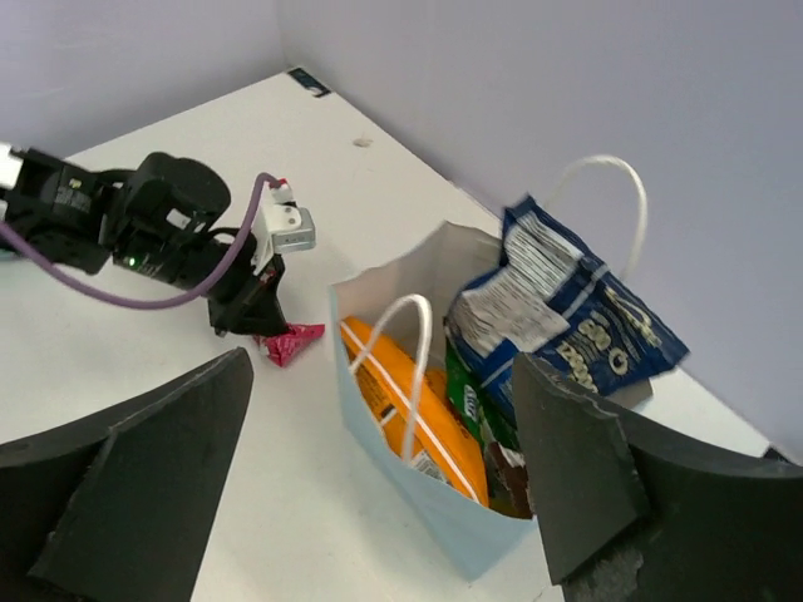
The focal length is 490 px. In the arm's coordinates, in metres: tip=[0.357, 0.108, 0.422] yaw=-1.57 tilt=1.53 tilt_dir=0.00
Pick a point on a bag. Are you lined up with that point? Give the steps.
Bag: pixel (474, 536)
Going straight down, the gripper lands at: (373, 576)
Error right in the picture: about 0.069 m
Error up in the picture: about 0.002 m
Picture right, in the arm's axes = (cos(yaw), sin(yaw)) = (cos(-1.57), sin(-1.57)) = (0.001, -1.000)
Picture up, in the arm's axes = (-sin(yaw), cos(yaw)) = (1.000, 0.001)
Move = error right * picture right + error up * picture up = 0.069 * (0.001, -1.000) + 0.002 * (1.000, 0.001) = (0.002, -0.069) m
Target = tip + move = (0.357, 0.108) + (0.002, -0.069) = (0.359, 0.039) m
Length of the move = sqrt(0.002^2 + (-0.069)^2) = 0.069 m
Lined up (within 0.02 m)? 0.069 >= 0.02, so no
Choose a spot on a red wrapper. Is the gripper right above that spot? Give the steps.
Red wrapper: pixel (282, 348)
Going straight down, the gripper lands at: (373, 576)
Error right in the picture: about -0.116 m
Error up in the picture: about 0.231 m
Picture right, in the arm's axes = (cos(yaw), sin(yaw)) = (cos(-1.57), sin(-1.57)) = (0.001, -1.000)
Picture up, in the arm's axes = (-sin(yaw), cos(yaw)) = (1.000, 0.001)
Move = error right * picture right + error up * picture up = -0.116 * (0.001, -1.000) + 0.231 * (1.000, 0.001) = (0.231, 0.116) m
Target = tip + move = (0.357, 0.108) + (0.231, 0.116) = (0.588, 0.224) m
Length of the move = sqrt(0.231^2 + 0.116^2) = 0.258 m
Lined up (within 0.02 m)? 0.258 >= 0.02, so no
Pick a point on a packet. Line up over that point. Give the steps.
Packet: pixel (553, 304)
Going straight down, the gripper lands at: (373, 576)
Error right in the picture: about 0.113 m
Error up in the picture: about 0.124 m
Picture right, in the arm's axes = (cos(yaw), sin(yaw)) = (cos(-1.57), sin(-1.57)) = (0.001, -1.000)
Picture up, in the arm's axes = (-sin(yaw), cos(yaw)) = (1.000, 0.001)
Move = error right * picture right + error up * picture up = 0.113 * (0.001, -1.000) + 0.124 * (1.000, 0.001) = (0.124, -0.113) m
Target = tip + move = (0.357, 0.108) + (0.124, -0.113) = (0.481, -0.005) m
Length of the move = sqrt(0.124^2 + (-0.113)^2) = 0.168 m
Lined up to begin with (within 0.02 m)? 0.168 >= 0.02, so no
